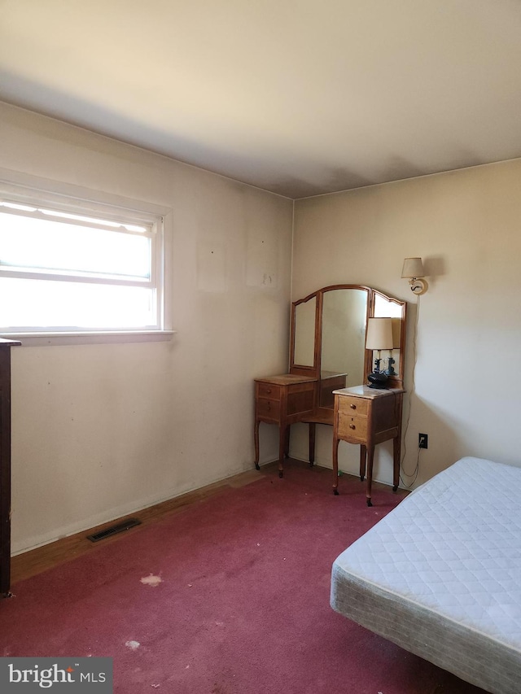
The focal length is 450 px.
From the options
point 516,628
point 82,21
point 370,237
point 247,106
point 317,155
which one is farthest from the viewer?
point 370,237

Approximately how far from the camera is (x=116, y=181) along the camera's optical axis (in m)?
2.81

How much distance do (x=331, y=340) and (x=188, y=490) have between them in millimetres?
1710

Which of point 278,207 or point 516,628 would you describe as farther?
point 278,207

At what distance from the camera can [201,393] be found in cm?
344

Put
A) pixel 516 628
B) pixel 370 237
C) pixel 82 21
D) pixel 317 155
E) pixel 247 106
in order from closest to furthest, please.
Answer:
pixel 516 628, pixel 82 21, pixel 247 106, pixel 317 155, pixel 370 237

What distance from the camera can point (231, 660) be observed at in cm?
173

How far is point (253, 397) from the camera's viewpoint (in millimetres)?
3902

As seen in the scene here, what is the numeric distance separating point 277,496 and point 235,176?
8.13ft

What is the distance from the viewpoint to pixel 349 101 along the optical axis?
7.28 ft

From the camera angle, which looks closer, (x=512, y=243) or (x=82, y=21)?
(x=82, y=21)

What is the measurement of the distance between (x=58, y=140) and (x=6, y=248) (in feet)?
2.24

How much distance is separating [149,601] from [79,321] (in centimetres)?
162

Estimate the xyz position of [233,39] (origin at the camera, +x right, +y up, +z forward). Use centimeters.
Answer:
(-11, 120, 173)

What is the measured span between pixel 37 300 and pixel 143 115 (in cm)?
119

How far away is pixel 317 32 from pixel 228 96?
64 cm

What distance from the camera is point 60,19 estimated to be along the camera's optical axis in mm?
1632

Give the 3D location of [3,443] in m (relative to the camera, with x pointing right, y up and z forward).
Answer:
(-1.17, -0.44, 2.03)

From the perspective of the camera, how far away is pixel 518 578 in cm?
164

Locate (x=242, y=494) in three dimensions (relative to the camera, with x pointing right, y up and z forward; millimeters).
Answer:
(-132, -1108, 3348)

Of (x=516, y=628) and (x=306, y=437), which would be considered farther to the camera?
(x=306, y=437)

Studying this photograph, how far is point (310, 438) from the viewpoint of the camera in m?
4.00

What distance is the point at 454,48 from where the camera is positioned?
5.78 ft
